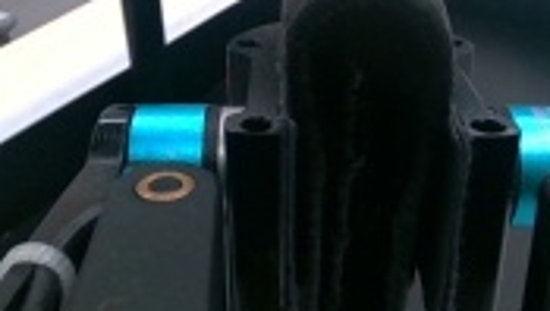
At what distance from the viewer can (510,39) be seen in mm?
273

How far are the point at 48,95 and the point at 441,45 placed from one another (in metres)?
0.242

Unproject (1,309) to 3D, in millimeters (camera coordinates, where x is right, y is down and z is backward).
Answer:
(-25, 14, -65)

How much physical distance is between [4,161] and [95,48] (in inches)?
5.46

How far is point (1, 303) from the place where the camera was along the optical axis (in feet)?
0.217

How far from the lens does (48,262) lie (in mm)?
72

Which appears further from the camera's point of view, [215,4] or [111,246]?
[215,4]

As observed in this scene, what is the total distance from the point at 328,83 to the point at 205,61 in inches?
6.68

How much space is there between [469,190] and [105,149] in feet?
0.152

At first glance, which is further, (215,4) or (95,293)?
(215,4)

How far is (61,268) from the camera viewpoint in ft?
0.237

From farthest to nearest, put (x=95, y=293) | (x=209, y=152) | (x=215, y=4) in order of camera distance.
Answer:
(x=215, y=4) > (x=209, y=152) > (x=95, y=293)

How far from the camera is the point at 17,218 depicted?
0.660ft

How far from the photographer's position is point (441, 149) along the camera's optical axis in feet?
0.277

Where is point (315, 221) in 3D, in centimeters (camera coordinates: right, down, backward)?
(0.5, 0.8, -9.0)

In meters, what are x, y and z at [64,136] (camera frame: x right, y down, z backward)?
(-0.064, -0.006, -0.210)

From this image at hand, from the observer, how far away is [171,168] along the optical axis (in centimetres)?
7.9

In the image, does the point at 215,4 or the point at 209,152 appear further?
the point at 215,4

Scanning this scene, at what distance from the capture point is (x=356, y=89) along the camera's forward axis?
0.082 metres

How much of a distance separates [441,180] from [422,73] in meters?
0.014

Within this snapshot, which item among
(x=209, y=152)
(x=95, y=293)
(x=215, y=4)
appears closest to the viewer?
(x=95, y=293)

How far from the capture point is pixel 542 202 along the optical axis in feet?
0.251
